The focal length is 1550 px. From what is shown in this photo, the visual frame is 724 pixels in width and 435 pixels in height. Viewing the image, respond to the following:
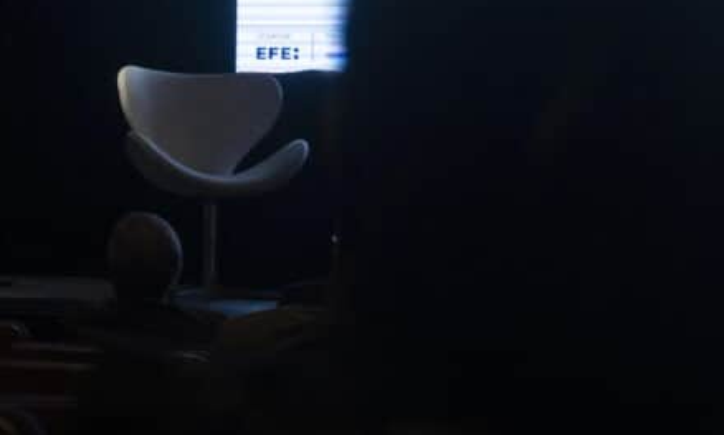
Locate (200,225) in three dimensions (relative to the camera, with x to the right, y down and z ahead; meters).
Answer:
(-0.71, 0.04, 6.85)

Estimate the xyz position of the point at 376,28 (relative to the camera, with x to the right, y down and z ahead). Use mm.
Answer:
(7, -89, 736)

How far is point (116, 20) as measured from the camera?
6945 millimetres

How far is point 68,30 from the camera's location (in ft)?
22.8

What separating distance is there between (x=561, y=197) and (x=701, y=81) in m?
0.08

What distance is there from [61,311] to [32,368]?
9.82 feet

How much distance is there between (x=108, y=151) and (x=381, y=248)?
20.8 feet

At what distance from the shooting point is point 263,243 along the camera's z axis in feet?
22.4

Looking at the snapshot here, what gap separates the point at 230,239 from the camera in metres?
6.84

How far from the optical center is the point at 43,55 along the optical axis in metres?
6.97

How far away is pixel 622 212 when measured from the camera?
71 cm

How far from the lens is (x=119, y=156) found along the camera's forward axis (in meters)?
6.95

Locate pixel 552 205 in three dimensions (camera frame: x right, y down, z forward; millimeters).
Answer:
(85, -6, 712)

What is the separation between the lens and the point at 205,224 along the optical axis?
5934 mm

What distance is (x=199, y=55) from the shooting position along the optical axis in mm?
6845

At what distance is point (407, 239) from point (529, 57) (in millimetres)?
100
